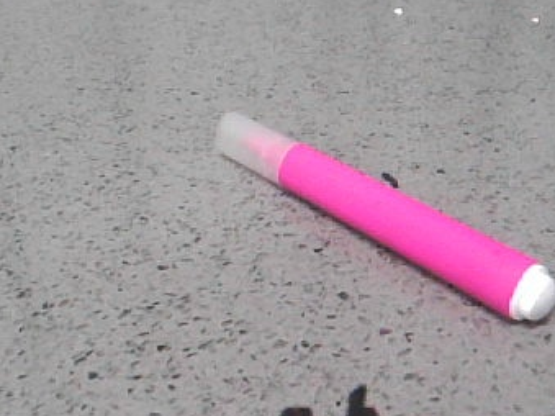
Q: Depth reading at the pink pen at (388,215)? In metres, please.
A: 0.226
Q: Okay, point (284,271) versus point (554,79): which one's closer to the camera?
A: point (284,271)
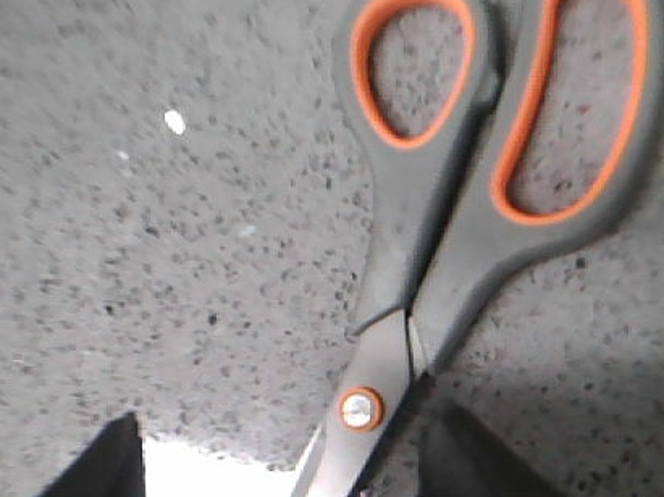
Q: Depth reading at point (349,204)? In metres, please.
A: 0.200
Q: Okay, point (509,328) versus point (117,263): which one's closer to the camera?
A: point (509,328)
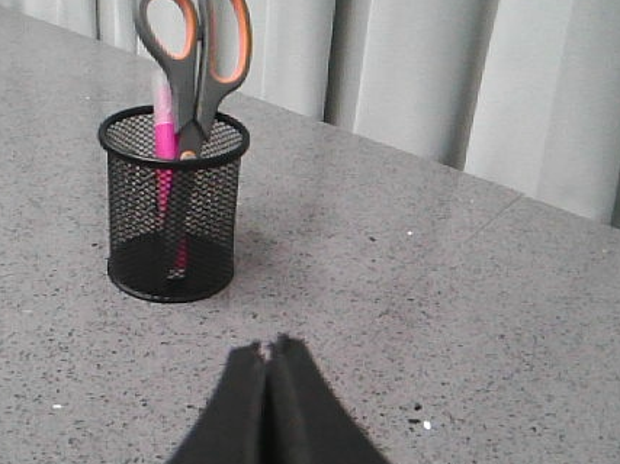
Q: Depth reading at the scissors at (193,52)? In metres, please.
A: 0.427
